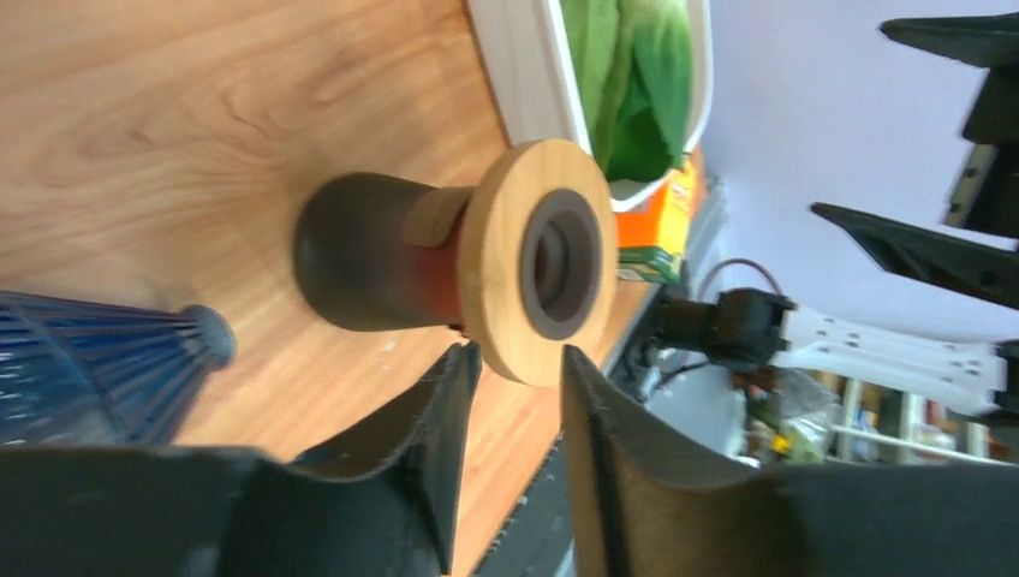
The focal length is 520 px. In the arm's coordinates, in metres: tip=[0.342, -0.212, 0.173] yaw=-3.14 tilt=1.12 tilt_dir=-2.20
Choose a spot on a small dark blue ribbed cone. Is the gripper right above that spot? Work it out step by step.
Small dark blue ribbed cone: at (107, 366)
Spot straight below the gripper: (249, 308)
Offset right in the picture: about -0.073 m
Offset up in the picture: about -0.006 m
Picture right, in the arm's axes = (cos(yaw), sin(yaw)) = (cos(-3.14), sin(-3.14)) = (-1.000, -0.002)
Picture up, in the arm's axes = (-sin(yaw), cos(yaw)) = (0.002, -1.000)
Move = offset right * picture right + offset up * picture up = -0.073 * (-1.000, -0.002) + (-0.006) * (0.002, -1.000) = (0.073, 0.006) m
Goal = tip + move = (0.342, -0.212) + (0.073, 0.006) = (0.415, -0.206) m
Length of the move = sqrt(0.073^2 + 0.006^2) = 0.073 m
Lined up (within 0.02 m)? 0.073 >= 0.02, so no
